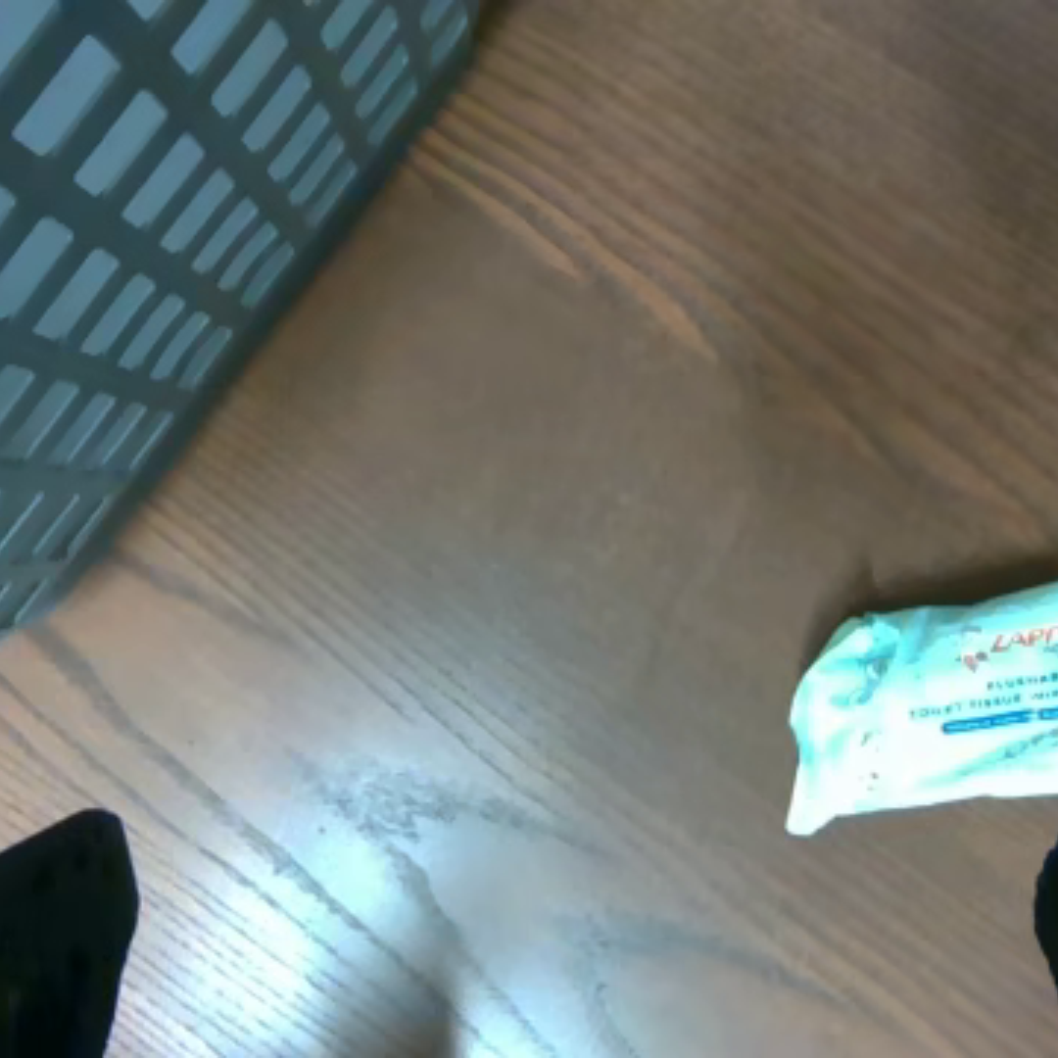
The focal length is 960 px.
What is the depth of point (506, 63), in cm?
38.2
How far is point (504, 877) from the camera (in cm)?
36.7
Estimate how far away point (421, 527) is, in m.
0.374
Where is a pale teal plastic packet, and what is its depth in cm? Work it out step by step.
Pixel: (962, 700)
Endpoints: (948, 611), (970, 795)
Size in pixels = sqrt((970 - 948)^2 + (795 - 611)^2) = 185 px
Real size ≈ 6.5 cm
Distance = focal length * real size / size in pixels = 960 * 6.5 / 185 = 33.7 cm
